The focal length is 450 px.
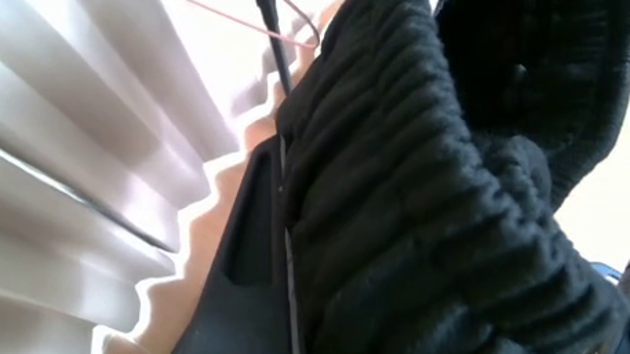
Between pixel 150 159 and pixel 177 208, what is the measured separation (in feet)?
0.761

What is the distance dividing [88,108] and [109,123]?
2.63 inches

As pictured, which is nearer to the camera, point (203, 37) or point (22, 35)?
point (22, 35)

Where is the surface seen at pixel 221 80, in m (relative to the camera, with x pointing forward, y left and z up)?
(1.083, 0.232, 0.239)

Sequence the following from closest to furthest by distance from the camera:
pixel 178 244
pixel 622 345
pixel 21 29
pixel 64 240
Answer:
1. pixel 622 345
2. pixel 21 29
3. pixel 64 240
4. pixel 178 244

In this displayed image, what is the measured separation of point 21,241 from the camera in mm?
788

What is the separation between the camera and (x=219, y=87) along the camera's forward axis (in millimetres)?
1091

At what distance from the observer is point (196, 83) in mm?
1003

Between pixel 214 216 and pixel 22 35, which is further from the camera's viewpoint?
pixel 214 216

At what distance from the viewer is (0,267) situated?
77.1 cm

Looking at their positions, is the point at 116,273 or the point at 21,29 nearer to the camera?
the point at 21,29

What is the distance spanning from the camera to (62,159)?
30.84 inches

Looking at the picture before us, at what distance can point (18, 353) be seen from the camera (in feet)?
3.011

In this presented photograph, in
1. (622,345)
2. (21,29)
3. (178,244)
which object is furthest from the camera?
(178,244)

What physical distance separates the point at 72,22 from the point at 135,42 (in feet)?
0.461

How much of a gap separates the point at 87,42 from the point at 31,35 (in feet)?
0.333

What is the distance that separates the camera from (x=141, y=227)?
43.13 inches

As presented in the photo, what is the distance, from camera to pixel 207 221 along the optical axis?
136.0 cm

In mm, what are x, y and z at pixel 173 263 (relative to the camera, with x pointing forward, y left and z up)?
(1300, 423, -257)

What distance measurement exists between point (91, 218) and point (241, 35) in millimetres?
547

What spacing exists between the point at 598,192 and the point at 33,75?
1.425 m

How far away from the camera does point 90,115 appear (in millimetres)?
792

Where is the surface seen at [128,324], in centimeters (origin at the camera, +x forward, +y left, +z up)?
(125.6, 54.0, -42.8)
